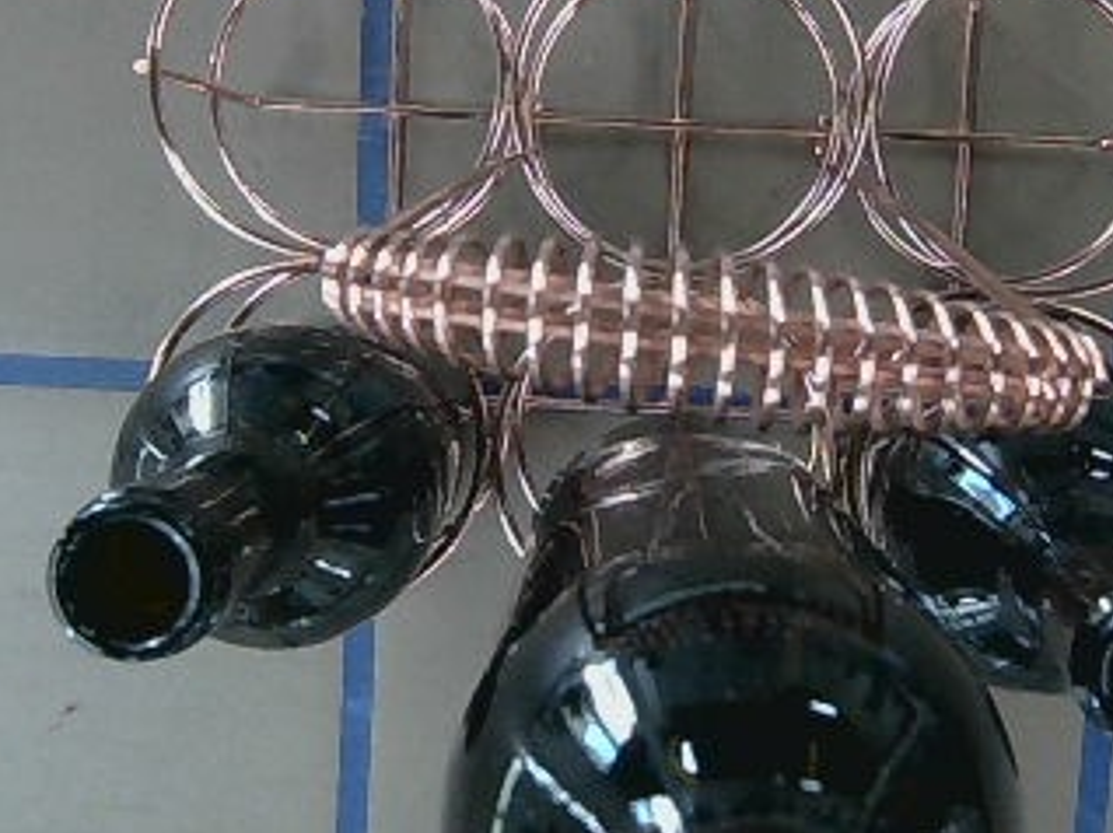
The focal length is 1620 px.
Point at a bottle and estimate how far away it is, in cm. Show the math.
Location: (299, 467)
Edges: (266, 327), (266, 645)
Size in pixels = 645 − 327 = 318 px
Actual size ≈ 6.8 cm
Distance = focal length × actual size ÷ size in pixels = 1620 × 6.8 ÷ 318 = 34.6 cm
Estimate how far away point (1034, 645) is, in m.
0.337
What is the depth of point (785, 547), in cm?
21.4
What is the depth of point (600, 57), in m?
0.497
